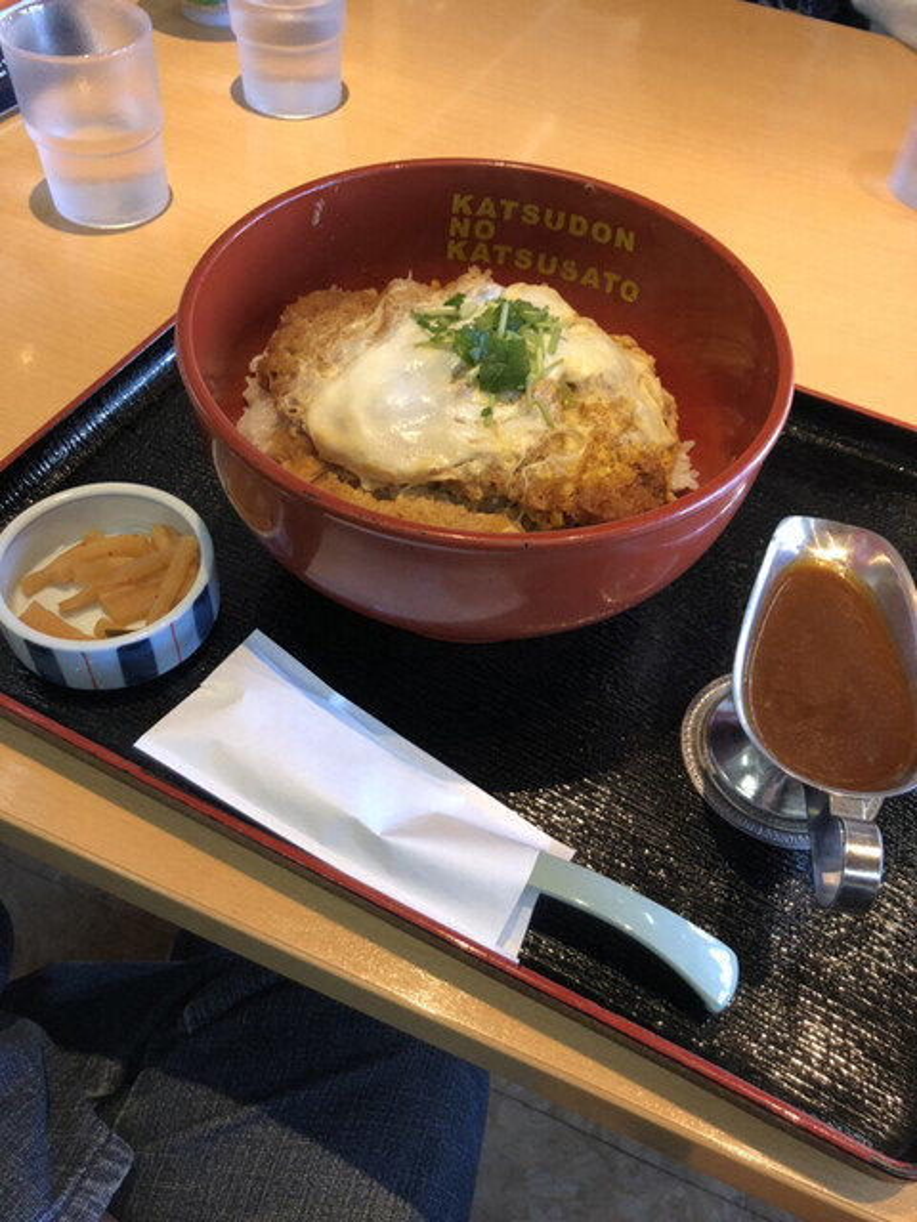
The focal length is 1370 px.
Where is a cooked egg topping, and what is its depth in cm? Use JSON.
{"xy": [472, 386], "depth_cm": 39.5}
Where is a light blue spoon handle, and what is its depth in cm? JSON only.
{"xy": [644, 927], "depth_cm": 34.1}
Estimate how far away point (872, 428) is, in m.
0.47
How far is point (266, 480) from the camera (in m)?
0.36
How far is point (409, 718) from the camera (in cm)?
39.4
